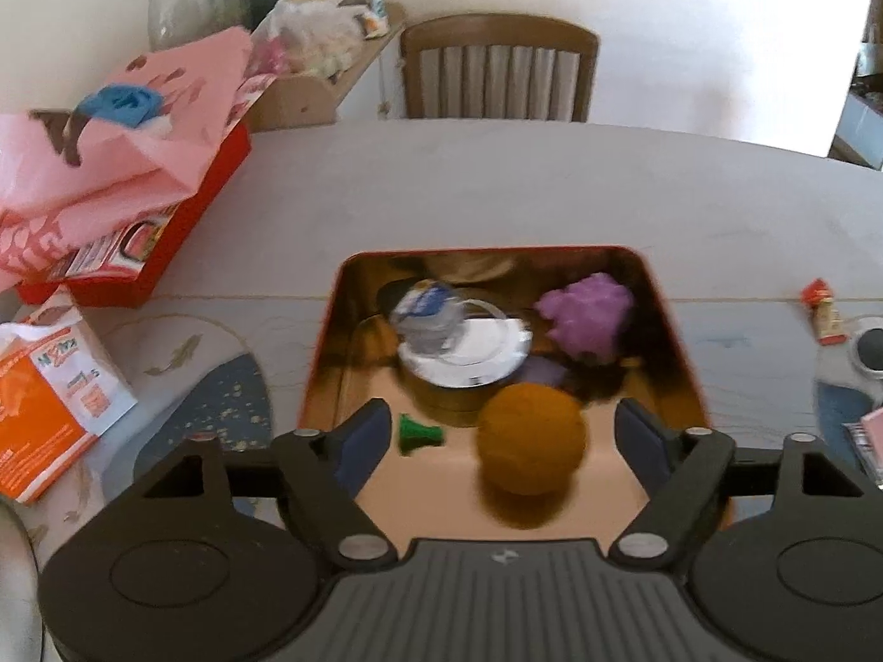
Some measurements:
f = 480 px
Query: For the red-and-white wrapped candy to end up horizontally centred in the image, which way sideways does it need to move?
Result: left
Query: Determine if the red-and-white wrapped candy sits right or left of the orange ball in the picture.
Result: right
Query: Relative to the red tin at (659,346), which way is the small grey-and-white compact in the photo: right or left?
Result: right
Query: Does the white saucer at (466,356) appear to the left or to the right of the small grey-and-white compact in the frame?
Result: left
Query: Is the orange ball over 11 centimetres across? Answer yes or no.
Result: no
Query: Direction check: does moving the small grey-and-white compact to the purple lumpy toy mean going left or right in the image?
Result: left
